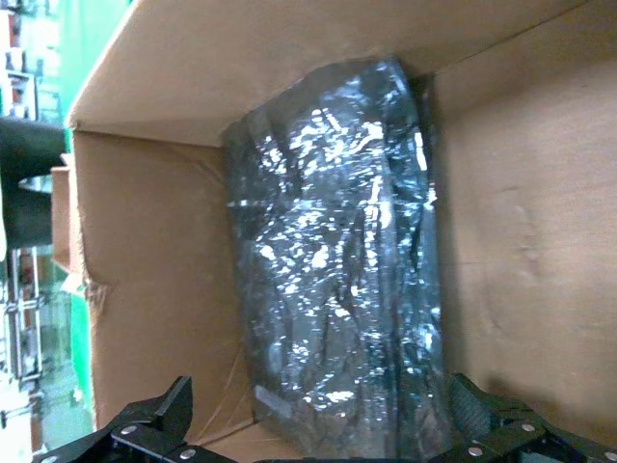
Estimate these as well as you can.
- Is pixel (459, 317) nearer to the camera than pixel (549, 335), or the other way round?
- pixel (549, 335)
- Find the depth of pixel (497, 23). Answer in cm.
- 18.3 centimetres
- distance from pixel (366, 233) to pixel (497, 23), in cm?
- 12.1 centimetres
- Guess how far pixel (431, 149) is from the lens. Answer in cm.
- 21.0 centimetres
- i need the depth for pixel (594, 385)
Answer in cm.
- 17.7 centimetres
- Quick one: depth of pixel (366, 233), in cm?
- 19.7 centimetres
- what depth is pixel (379, 369) at
Answer in cm.
- 19.5 centimetres
